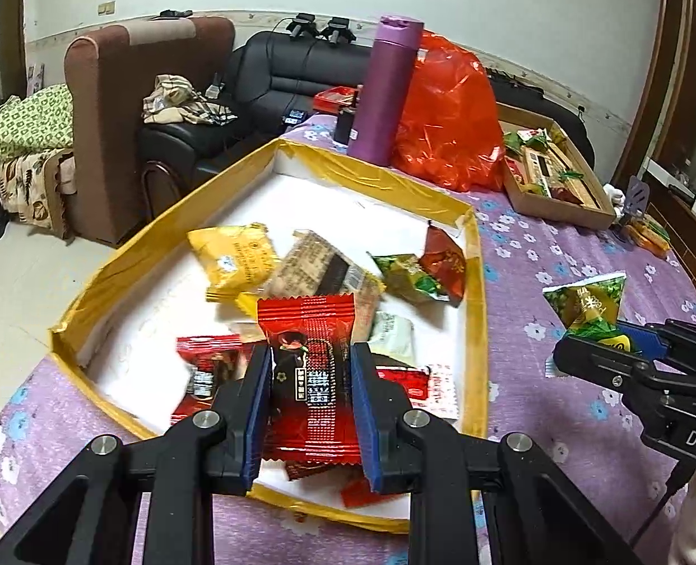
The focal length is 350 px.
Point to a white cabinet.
no white cabinet in this image
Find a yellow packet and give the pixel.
<233, 261>
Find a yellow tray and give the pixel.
<475, 288>
